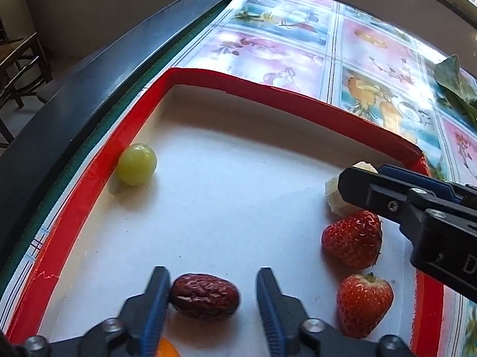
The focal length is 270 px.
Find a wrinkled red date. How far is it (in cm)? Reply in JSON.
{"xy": [205, 296], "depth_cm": 10.9}
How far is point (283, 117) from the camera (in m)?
0.18
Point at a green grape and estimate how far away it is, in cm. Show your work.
Pixel: (137, 164)
Endpoints: (126, 185), (146, 145)
Size in pixels = √((146 - 126)² + (185 - 145)²) = 45 px
Physical size ≈ 2.6 cm
Distance from the camera = focal length · physical size / size in pixels = 270 · 2.6 / 45 = 15.6 cm
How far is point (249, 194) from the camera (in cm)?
15.6
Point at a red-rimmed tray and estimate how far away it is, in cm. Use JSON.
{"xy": [286, 97], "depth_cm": 16.7}
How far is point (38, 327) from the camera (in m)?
0.10
